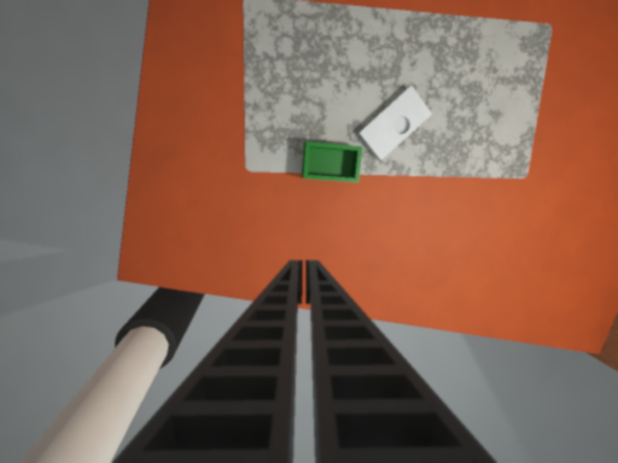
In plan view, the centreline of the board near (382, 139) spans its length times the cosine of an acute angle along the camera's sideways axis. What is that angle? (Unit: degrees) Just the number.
42

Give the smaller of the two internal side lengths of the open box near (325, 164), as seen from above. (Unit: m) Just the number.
0.039

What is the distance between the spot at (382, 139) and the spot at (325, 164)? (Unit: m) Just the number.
0.091

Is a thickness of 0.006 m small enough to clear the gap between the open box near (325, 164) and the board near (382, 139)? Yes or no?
yes

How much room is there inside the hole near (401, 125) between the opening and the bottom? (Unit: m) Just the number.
0.008

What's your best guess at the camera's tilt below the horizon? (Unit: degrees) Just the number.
76

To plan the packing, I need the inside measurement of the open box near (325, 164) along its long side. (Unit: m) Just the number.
0.069

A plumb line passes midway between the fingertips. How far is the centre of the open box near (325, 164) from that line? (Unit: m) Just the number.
0.088

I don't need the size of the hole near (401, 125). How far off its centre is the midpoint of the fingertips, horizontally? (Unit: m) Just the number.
0.206

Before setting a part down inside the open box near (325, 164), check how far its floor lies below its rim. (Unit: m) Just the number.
0.026

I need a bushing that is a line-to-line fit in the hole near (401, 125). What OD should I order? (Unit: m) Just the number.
0.026

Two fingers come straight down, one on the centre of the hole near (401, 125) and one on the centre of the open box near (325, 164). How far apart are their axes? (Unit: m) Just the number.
0.118

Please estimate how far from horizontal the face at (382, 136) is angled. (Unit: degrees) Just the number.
0

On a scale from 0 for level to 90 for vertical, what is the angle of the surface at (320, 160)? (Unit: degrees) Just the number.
0

